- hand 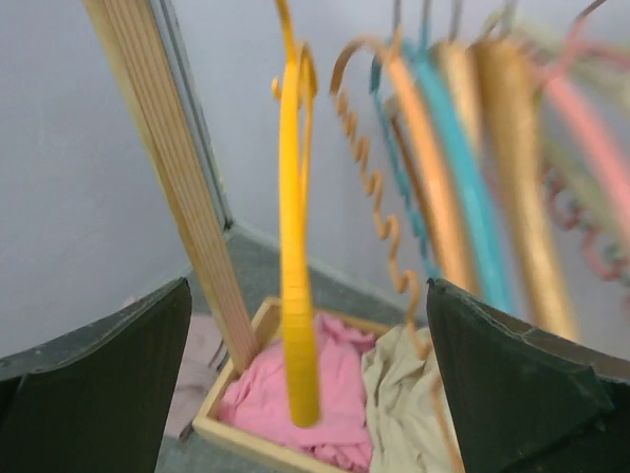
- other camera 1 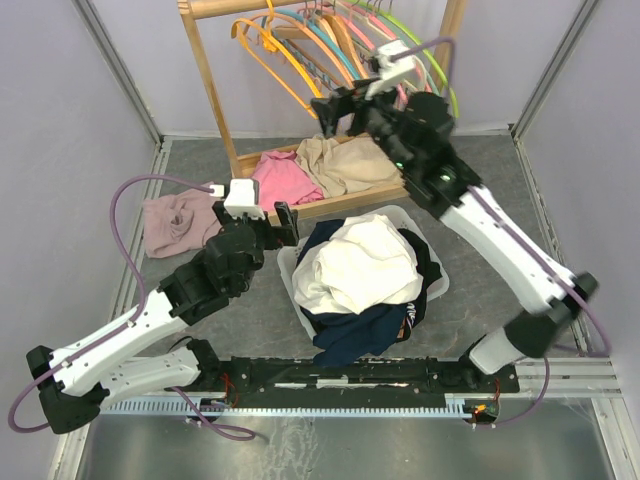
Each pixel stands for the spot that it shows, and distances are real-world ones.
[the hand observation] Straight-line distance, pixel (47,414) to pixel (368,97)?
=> 51.9cm
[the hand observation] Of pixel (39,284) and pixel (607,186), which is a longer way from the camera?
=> pixel (39,284)
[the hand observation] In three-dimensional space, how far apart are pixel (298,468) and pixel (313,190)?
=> 41.7cm
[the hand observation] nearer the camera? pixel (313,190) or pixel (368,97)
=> pixel (368,97)
